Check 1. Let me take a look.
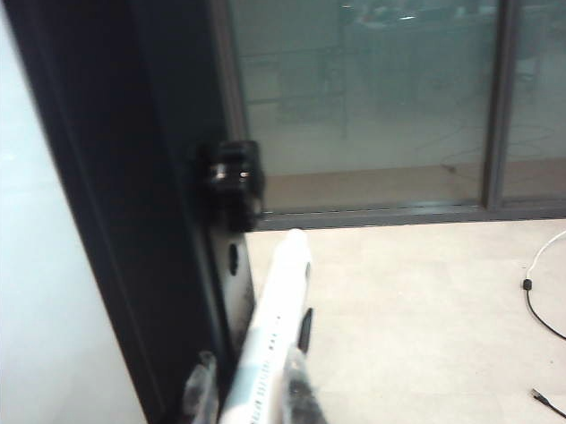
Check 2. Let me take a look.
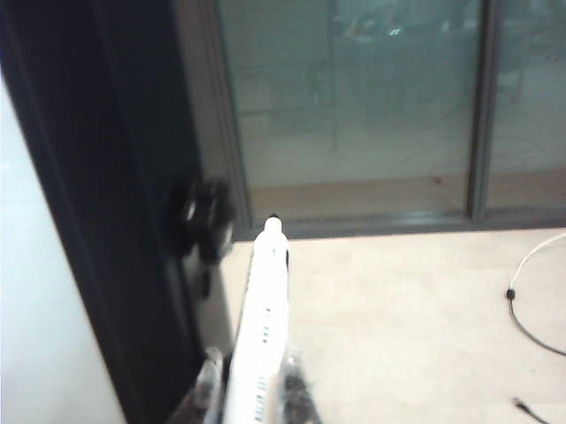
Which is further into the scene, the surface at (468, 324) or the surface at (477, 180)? The surface at (477, 180).
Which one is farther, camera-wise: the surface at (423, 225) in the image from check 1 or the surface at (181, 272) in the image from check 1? That's the surface at (423, 225) in the image from check 1.
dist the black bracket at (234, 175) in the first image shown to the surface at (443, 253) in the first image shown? roughly 1.667 m
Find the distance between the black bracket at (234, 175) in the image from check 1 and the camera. Around 0.094 m.
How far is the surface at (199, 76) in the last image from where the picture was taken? The camera is 1.595 m from the surface at (199, 76) in the last image.
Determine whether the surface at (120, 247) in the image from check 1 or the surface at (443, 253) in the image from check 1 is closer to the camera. The surface at (120, 247) in the image from check 1, by the look of it.
